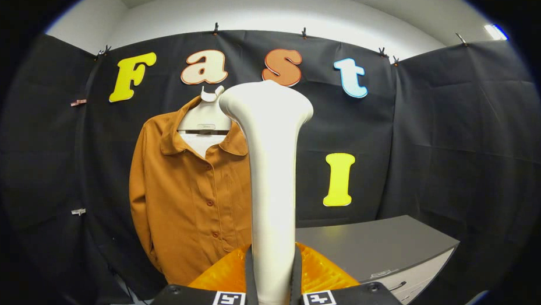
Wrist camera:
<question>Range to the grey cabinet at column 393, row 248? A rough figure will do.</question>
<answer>roughly 374 mm</answer>
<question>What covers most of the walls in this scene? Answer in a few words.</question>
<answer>Black fabric sheets</answer>
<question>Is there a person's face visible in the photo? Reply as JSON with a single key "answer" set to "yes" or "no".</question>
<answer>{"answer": "no"}</answer>
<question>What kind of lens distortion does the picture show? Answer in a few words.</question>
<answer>Wide-angle, fisheye-like distortion</answer>
